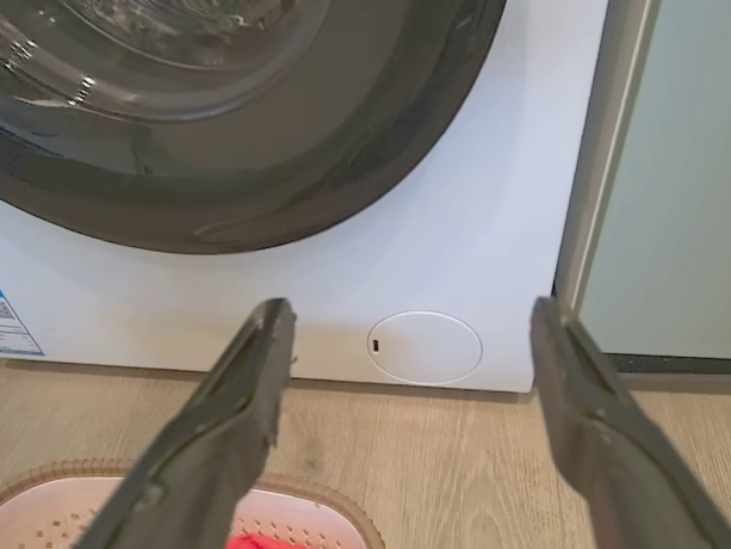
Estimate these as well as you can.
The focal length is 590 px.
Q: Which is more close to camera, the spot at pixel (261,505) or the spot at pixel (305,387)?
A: spot at pixel (261,505)
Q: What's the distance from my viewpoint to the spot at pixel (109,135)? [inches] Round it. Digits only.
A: 17
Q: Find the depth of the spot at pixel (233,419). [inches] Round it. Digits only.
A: 3
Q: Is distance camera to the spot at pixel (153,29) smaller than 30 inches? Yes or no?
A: yes
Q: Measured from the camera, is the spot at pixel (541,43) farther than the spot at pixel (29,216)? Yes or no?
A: no
